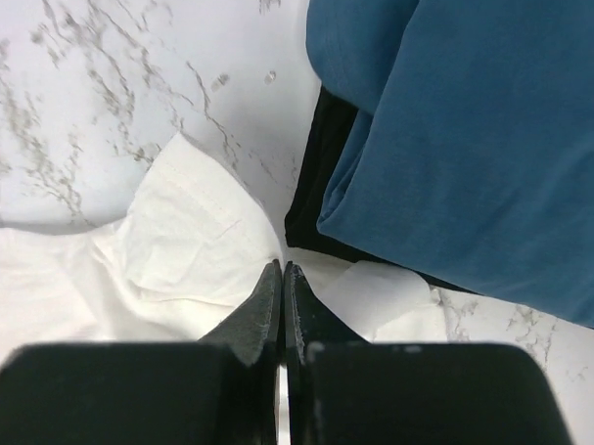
What distance separates pixel (61,14) from the camera?
18.7 cm
What distance separates pixel (438,371) from the camera?
3.3 cm
What distance separates pixel (181,404) from the camera?
3.2 cm
What distance separates pixel (405,206) from the camera?
14.2 cm
What distance separates pixel (136,37) from the camera?
19.1 cm
What distance separates pixel (158,108) from the camera?
19.8 cm
Need depth of pixel (119,230) from the camera.
20.0 cm
Estimate the true distance between pixel (136,37) and pixel (119,230).
9.9 cm
